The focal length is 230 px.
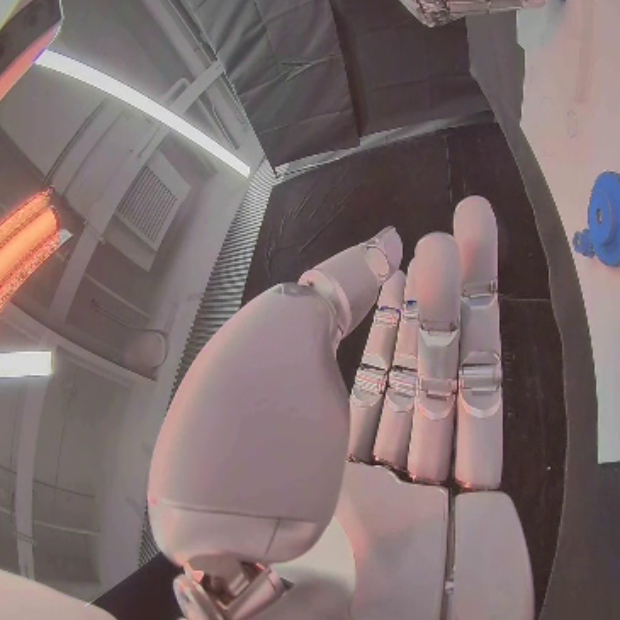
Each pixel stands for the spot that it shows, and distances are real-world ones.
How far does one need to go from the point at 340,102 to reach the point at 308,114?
0.17 m

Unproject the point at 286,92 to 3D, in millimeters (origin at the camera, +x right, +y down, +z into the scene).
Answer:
(-126, -830, 932)

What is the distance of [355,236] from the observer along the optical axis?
0.96 m

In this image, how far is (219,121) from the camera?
210.8 centimetres

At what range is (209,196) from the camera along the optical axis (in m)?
1.99

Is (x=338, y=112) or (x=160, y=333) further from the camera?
(x=160, y=333)

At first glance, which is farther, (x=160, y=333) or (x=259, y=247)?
(x=160, y=333)

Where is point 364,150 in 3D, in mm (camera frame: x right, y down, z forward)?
(296, -729, 1181)

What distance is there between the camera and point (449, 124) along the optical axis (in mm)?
961

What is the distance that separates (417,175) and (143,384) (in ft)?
6.54

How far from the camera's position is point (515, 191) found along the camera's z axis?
67.7cm

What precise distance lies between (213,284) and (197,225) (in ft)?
2.50

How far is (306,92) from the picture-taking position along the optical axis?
924mm

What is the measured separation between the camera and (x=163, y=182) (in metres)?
1.68

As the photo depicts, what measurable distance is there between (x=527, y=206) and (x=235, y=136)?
8.477ft

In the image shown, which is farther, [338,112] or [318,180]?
[318,180]

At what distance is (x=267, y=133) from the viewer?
1.13m
